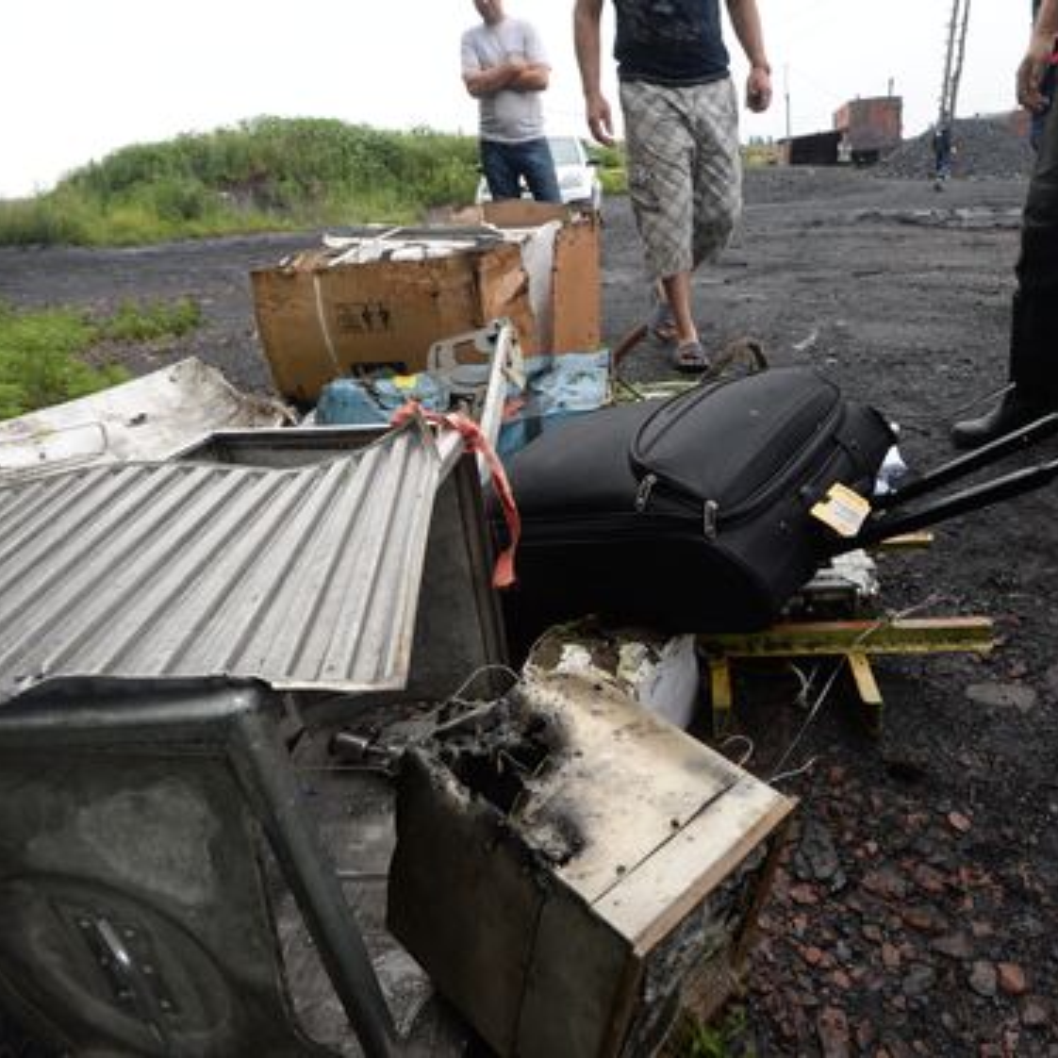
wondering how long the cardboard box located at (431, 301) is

0.61 m

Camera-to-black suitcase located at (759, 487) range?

1.03 m

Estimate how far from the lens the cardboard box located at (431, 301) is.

1.64 m

